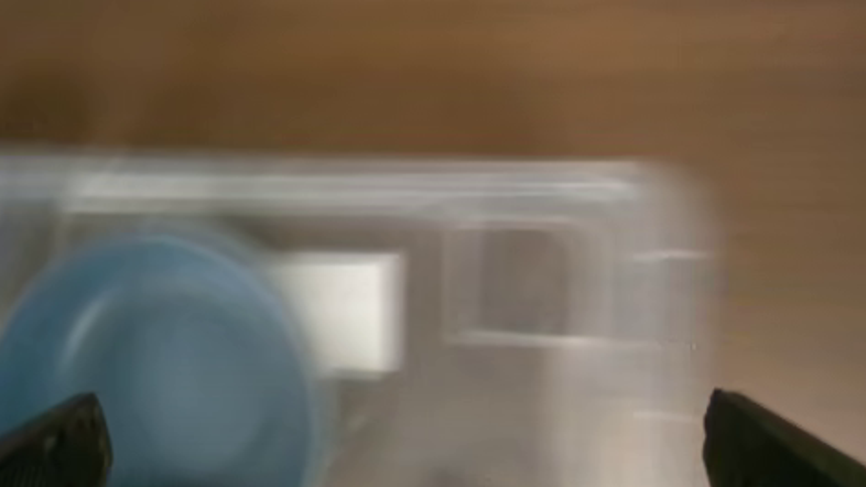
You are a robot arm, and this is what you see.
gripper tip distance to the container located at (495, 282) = 27 centimetres
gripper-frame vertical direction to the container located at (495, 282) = down
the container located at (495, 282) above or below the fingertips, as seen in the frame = above
